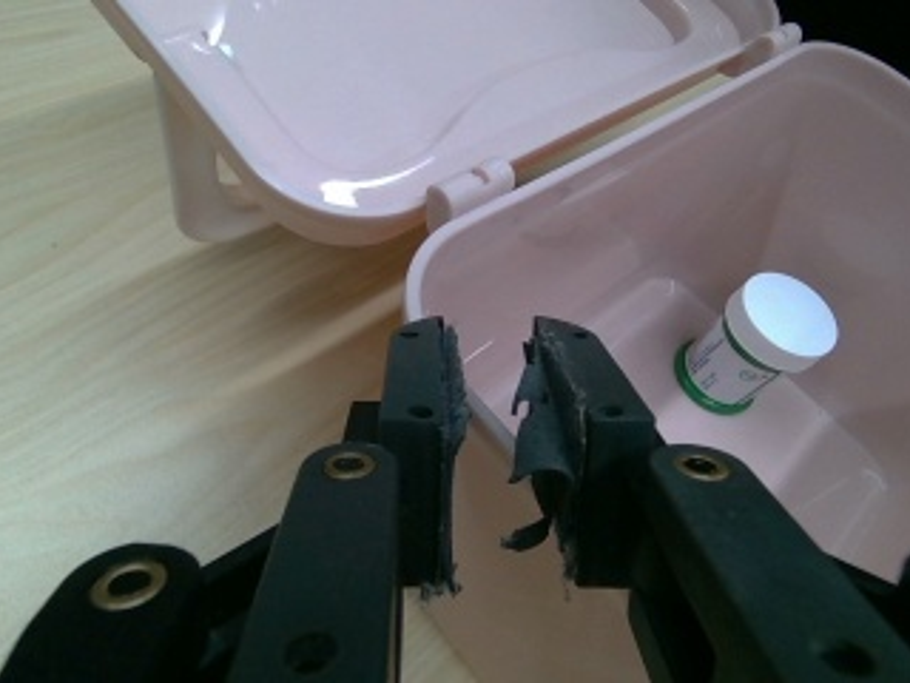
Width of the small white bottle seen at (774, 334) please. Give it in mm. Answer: approximately 31 mm
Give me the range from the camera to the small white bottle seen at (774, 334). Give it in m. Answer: approximately 0.231 m
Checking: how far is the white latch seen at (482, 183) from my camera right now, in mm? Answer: approximately 119 mm
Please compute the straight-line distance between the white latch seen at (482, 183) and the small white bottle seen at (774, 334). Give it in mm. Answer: approximately 166 mm
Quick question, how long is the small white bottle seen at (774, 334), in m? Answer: approximately 0.064 m
